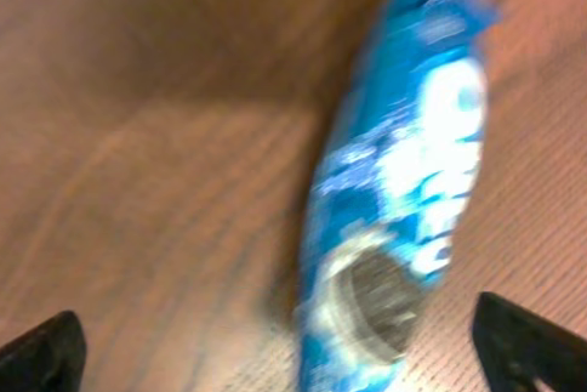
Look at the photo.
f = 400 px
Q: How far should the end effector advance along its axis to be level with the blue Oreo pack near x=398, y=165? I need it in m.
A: About 0.07 meters.
